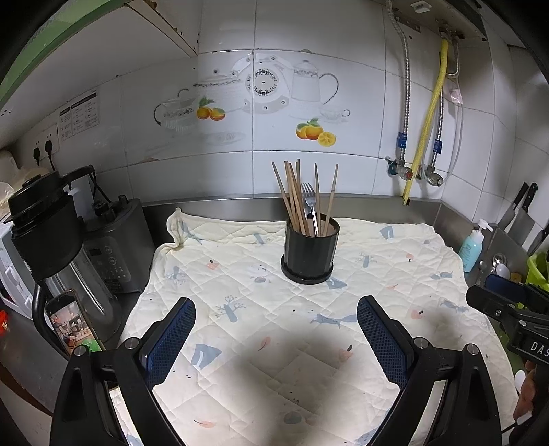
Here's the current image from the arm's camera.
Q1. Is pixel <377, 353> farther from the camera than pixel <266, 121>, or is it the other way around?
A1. Pixel <266, 121>

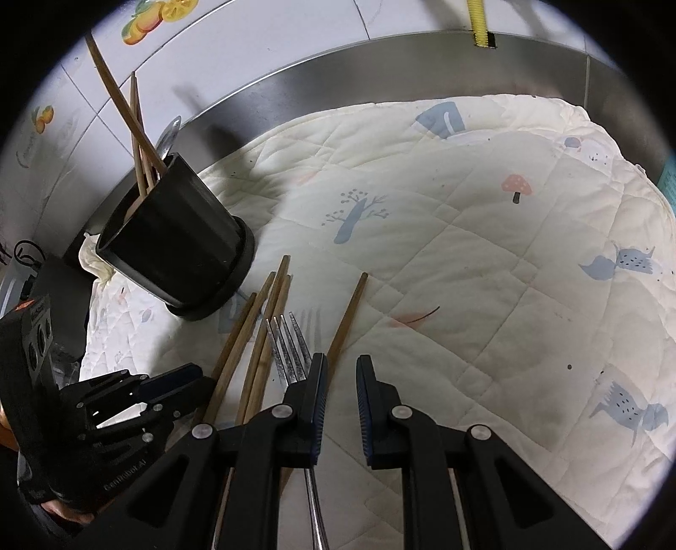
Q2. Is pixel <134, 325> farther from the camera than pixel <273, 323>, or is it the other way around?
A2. Pixel <134, 325>

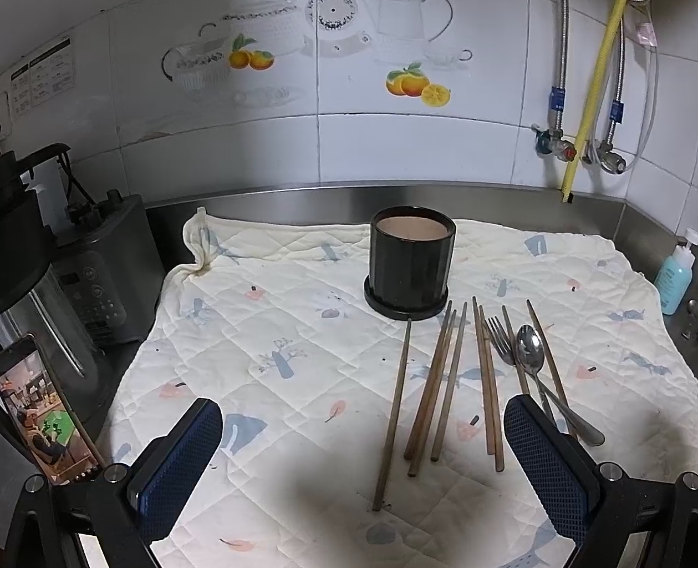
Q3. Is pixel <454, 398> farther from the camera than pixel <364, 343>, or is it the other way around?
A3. Pixel <364, 343>

